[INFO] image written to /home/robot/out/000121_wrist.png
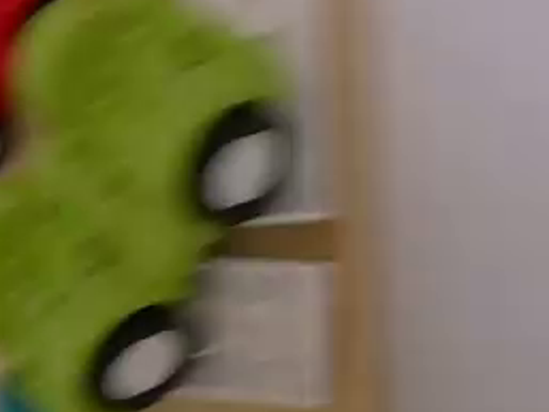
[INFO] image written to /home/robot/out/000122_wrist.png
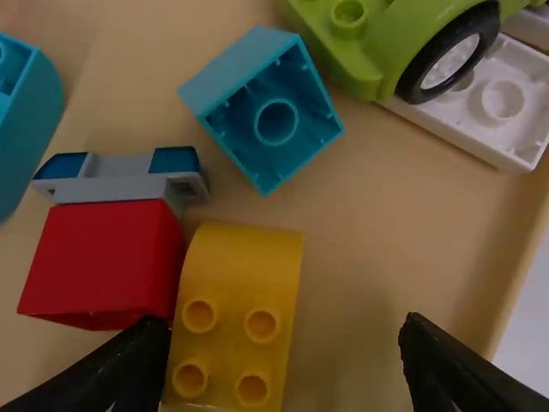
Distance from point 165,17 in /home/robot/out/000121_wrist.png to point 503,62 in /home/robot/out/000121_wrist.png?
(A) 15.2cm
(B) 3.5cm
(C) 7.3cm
(C) 7.3cm
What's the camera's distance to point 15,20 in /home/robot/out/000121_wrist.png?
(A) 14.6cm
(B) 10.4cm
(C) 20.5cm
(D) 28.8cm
(C) 20.5cm
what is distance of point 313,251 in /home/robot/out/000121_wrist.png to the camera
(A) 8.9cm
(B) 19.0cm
(B) 19.0cm
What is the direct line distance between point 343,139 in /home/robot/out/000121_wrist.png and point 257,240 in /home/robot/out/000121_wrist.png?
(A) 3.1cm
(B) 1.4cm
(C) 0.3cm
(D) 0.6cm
(A) 3.1cm
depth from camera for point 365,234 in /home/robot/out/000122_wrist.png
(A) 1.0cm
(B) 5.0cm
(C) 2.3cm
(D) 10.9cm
(D) 10.9cm
